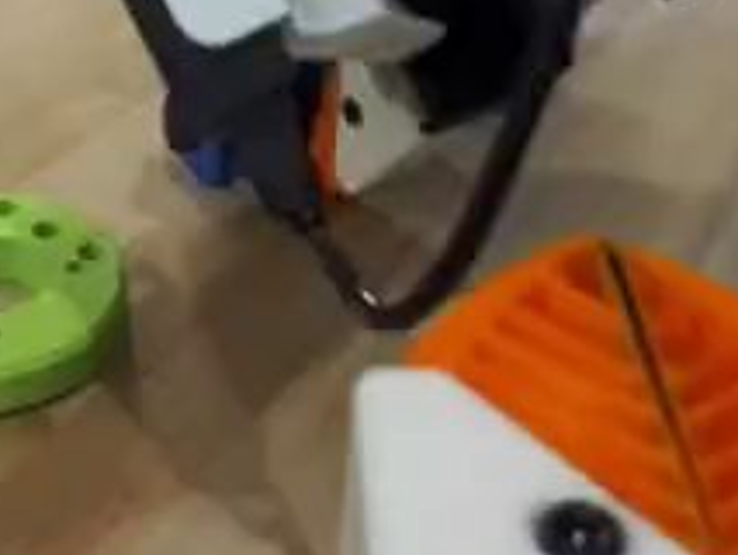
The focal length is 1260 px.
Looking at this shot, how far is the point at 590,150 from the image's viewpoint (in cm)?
53.0

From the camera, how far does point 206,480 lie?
370 millimetres

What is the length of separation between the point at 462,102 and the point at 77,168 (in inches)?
6.41

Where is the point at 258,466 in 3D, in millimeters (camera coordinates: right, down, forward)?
(-33, 56, 377)

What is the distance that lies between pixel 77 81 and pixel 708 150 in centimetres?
26.8

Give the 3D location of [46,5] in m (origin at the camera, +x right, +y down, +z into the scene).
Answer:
(-0.150, -0.126, 0.573)

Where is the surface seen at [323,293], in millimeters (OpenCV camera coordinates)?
(-16, 5, 440)

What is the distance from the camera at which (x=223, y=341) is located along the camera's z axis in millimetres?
416

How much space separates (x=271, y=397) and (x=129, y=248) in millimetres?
87

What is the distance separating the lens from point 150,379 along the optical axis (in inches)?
15.66

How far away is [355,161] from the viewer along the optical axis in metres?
0.435

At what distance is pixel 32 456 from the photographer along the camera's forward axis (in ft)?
1.209

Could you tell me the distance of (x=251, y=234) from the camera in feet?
1.512

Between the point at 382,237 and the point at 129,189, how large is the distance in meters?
0.098

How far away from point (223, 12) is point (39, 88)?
0.261 metres

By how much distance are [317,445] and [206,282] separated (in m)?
0.083

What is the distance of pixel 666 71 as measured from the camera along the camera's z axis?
58.9 centimetres

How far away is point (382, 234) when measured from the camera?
47.0cm
